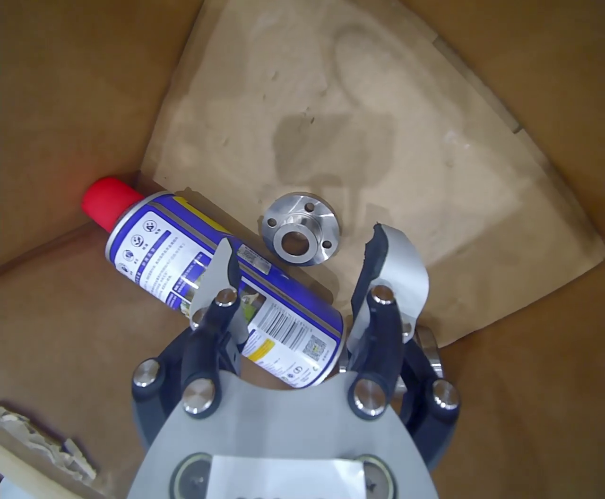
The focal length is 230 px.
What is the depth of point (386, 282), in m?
0.087
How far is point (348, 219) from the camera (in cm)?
15.5
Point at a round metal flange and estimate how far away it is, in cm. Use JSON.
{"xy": [299, 229], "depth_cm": 14.6}
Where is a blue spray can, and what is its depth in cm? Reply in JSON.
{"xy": [188, 250], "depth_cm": 13.2}
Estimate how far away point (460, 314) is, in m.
0.165
